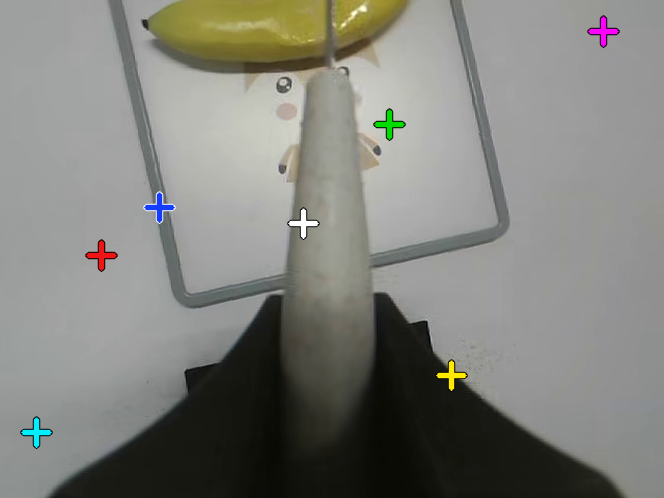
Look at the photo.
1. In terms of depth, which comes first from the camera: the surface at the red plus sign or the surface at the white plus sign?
The surface at the white plus sign.
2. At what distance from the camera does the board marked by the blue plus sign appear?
318 mm.
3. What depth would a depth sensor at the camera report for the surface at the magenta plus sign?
352 mm.
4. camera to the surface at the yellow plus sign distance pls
84 mm.
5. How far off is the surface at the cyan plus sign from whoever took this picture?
310 mm.
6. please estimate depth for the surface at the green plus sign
333 mm.
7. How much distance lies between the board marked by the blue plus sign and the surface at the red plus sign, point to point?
47 mm.
